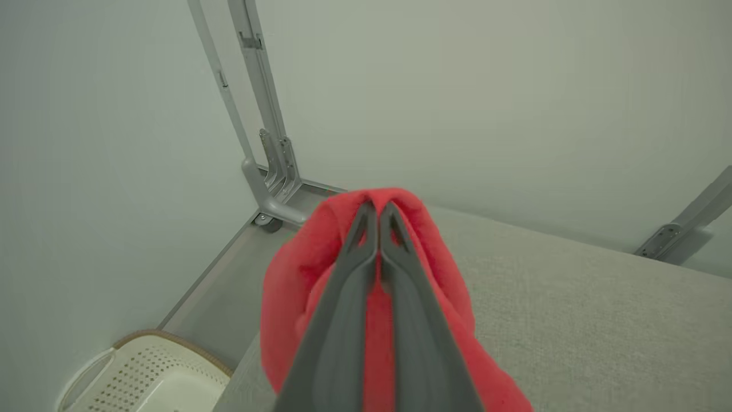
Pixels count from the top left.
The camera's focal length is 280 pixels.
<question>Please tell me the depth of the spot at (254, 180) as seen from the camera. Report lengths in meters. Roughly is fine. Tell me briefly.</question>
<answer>Around 0.70 m.</answer>
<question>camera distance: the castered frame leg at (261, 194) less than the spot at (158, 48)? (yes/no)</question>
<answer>No</answer>
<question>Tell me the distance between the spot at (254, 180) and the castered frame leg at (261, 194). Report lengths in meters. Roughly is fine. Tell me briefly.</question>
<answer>I get 0.04 m.</answer>
